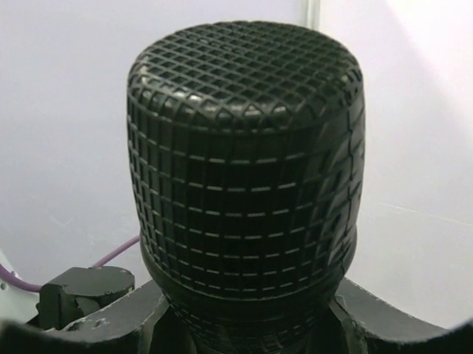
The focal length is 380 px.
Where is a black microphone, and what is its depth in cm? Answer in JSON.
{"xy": [246, 164], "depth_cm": 5.0}
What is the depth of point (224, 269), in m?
0.062
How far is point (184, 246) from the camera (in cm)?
6.0
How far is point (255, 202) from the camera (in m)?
0.054
